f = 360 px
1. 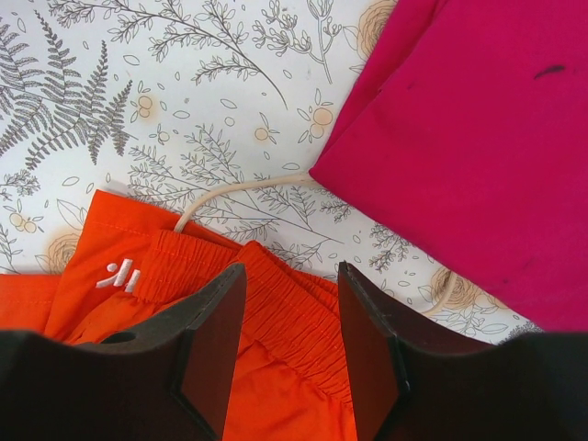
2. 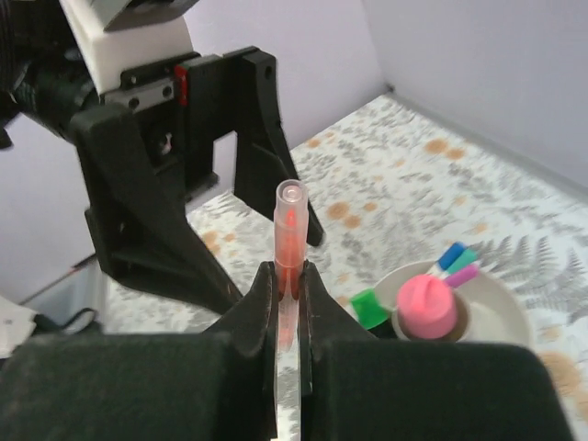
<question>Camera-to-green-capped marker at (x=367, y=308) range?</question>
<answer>I'd say 13.7 in.</answer>
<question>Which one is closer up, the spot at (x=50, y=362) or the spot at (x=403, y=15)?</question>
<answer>The spot at (x=50, y=362).</answer>
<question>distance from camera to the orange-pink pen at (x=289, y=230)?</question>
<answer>The camera is 4.4 in from the orange-pink pen at (x=289, y=230).</answer>
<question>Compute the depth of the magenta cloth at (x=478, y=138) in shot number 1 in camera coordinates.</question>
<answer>Depth: 8.7 in.</answer>
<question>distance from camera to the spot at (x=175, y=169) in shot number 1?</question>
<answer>I'd estimate 9.7 in.</answer>
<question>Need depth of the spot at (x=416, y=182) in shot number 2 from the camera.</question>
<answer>I'd say 22.8 in.</answer>
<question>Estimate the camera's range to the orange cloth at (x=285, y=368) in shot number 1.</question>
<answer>Its depth is about 9.6 in.</answer>
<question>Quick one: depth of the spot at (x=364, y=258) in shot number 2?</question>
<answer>About 20.5 in from the camera.</answer>
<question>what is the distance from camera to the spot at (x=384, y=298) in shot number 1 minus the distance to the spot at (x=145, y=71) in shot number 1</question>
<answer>Roughly -5.1 in.</answer>
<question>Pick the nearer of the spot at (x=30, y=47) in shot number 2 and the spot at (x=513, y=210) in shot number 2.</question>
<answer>Looks like the spot at (x=30, y=47) in shot number 2.</answer>
